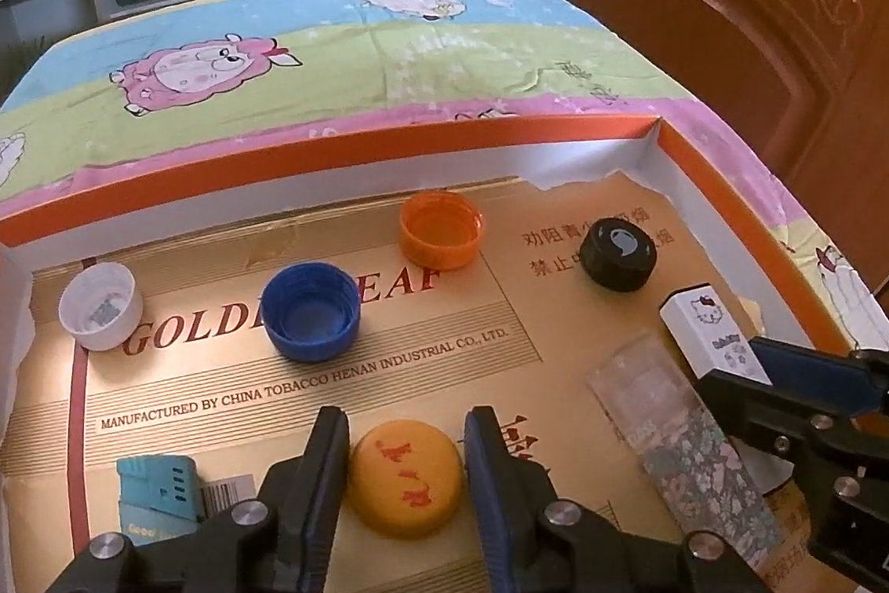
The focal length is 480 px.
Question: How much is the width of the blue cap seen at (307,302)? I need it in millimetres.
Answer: ~29 millimetres

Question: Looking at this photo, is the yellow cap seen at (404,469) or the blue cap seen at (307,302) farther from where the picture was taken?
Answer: the blue cap

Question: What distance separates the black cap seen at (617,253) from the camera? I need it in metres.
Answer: ~0.164 metres

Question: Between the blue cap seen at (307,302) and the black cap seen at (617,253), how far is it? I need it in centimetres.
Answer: ~11.0 centimetres

